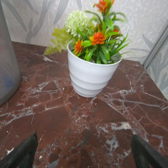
sideways alignment to the white flower pot at (89,78) (mm; positive means right): +18
the white flower pot at (89,78) depth from viewpoint (mm): 204
